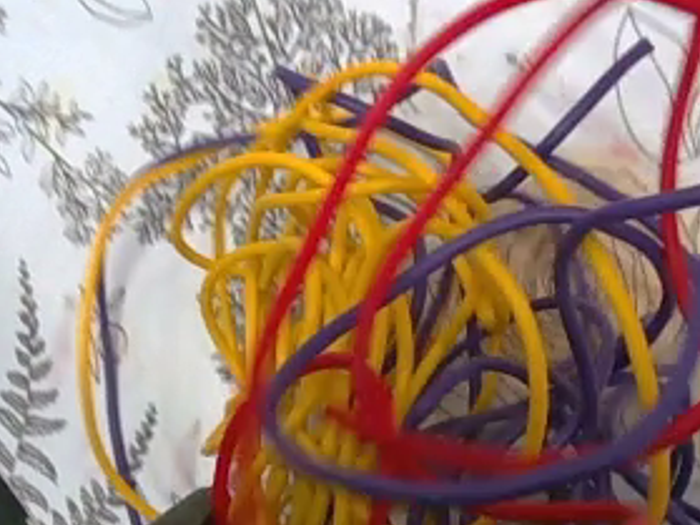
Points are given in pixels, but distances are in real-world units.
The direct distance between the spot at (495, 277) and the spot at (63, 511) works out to eleven centimetres.
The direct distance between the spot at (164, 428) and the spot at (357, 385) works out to seven centimetres.
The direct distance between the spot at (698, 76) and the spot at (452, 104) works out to four centimetres.
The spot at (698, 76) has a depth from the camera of fifteen centimetres.
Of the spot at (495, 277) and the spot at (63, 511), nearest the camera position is the spot at (495, 277).
